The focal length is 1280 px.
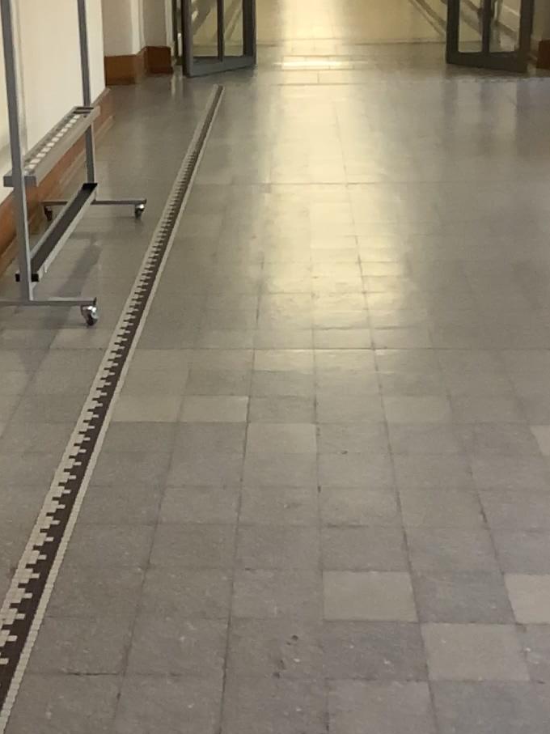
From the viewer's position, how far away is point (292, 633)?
2.76 m

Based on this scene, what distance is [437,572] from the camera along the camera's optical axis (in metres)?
2.98

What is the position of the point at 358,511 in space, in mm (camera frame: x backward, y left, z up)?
(-3253, -207, -354)

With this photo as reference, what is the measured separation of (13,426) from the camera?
3.71m

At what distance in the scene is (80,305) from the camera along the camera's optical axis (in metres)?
4.64

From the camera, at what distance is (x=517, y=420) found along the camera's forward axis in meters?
3.75

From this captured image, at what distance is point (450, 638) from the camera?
2736 millimetres

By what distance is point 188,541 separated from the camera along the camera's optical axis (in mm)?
3119

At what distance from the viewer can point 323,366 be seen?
4.13 metres

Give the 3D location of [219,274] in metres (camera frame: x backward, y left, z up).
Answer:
(-4.92, 0.21, 0.35)

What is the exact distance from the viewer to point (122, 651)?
2704 mm
